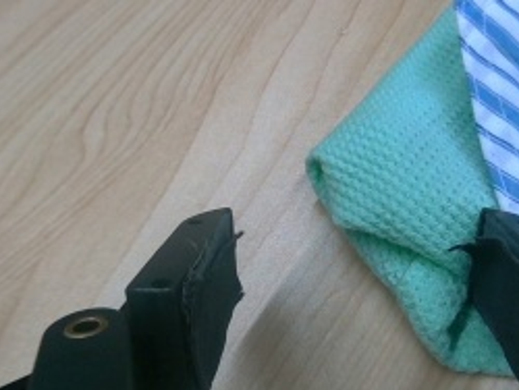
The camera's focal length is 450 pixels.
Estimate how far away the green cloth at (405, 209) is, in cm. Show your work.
Real size ≈ 3.4 cm
Endpoints: (336, 225), (492, 190)
Size in the image = √((492 − 336)² + (225 − 190)²) = 160 px
Depth = focal length × real size / size in the image = 450 × 3.4 / 160 = 9.6 cm
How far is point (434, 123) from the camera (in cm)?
9.8
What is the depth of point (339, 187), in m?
0.099
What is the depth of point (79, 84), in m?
0.157
